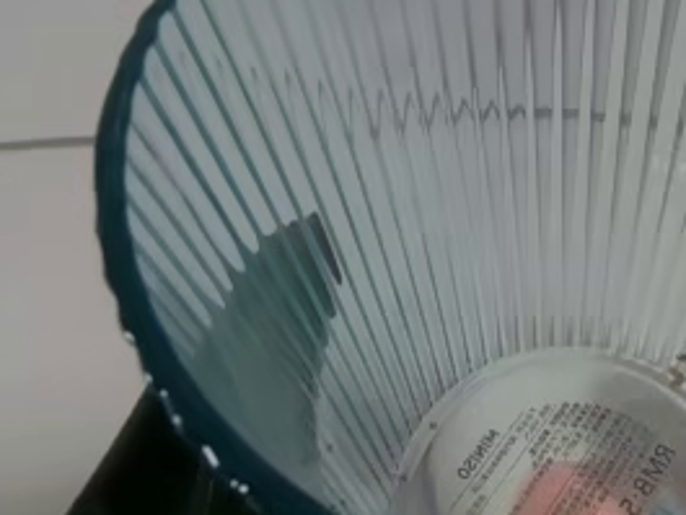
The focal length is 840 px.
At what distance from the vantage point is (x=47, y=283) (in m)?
0.520

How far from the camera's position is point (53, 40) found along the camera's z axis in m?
0.420

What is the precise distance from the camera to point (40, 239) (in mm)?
498

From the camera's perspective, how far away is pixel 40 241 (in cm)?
49.9

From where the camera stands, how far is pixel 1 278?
0.512m

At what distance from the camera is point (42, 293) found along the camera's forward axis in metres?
0.524

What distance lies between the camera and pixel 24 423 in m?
0.599
